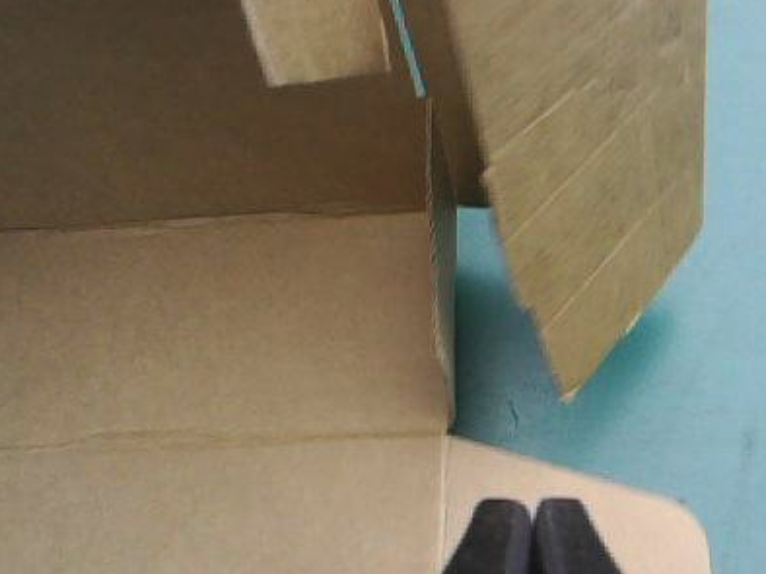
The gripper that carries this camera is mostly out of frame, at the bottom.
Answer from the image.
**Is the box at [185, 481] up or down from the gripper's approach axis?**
down

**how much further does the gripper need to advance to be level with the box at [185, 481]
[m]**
0.235

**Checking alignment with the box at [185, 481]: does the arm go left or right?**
left

